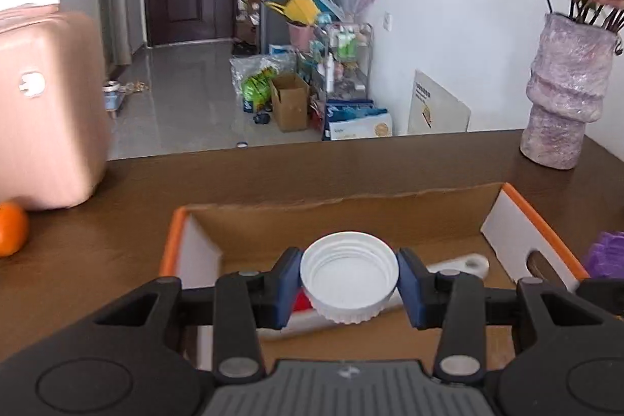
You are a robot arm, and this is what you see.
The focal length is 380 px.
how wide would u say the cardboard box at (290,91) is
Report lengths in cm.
22.4 centimeters or so.
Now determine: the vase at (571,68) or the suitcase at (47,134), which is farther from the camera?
The vase is the more distant one.
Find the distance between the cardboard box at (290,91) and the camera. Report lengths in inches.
Close to 84.9 inches.
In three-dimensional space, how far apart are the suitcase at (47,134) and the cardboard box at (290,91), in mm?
About 1873 millimeters, straight-line.
